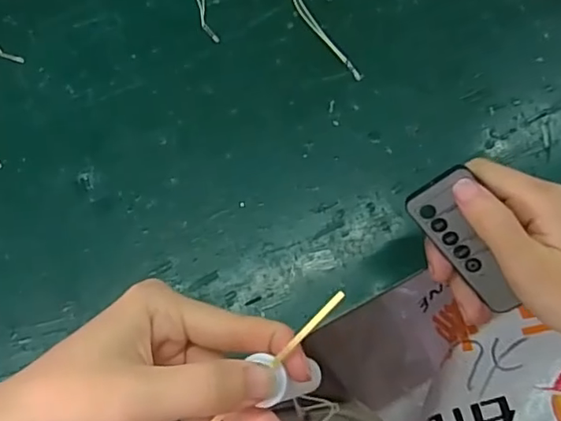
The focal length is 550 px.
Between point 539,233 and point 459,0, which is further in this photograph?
point 459,0

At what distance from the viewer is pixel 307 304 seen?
0.348 m

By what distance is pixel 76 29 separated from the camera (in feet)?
1.319

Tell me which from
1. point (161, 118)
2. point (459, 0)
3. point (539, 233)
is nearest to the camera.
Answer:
point (539, 233)

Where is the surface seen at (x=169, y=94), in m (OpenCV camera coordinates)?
(-0.080, -0.084, 0.389)

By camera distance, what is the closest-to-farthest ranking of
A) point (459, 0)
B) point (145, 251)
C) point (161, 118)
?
point (145, 251) < point (161, 118) < point (459, 0)

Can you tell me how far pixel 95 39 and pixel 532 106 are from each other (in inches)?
12.76

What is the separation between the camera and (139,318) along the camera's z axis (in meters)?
0.229

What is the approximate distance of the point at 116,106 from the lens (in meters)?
0.381

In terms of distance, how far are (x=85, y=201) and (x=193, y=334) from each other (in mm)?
161

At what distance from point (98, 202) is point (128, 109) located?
73 millimetres

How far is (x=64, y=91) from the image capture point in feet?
1.252

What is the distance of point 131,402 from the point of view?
0.201 metres

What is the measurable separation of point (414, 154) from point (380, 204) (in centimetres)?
4.6

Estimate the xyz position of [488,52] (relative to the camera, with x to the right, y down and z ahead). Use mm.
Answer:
(155, -120, 431)

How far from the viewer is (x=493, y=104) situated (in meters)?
0.416

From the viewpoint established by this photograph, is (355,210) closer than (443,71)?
Yes

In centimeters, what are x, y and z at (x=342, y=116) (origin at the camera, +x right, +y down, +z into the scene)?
(4.3, -6.7, 39.5)

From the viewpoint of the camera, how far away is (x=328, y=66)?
410 millimetres

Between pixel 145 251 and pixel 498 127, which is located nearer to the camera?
pixel 145 251

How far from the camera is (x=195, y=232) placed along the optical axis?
35.6 centimetres

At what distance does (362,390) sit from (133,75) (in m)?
0.568

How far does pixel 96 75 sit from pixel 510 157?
0.297 m
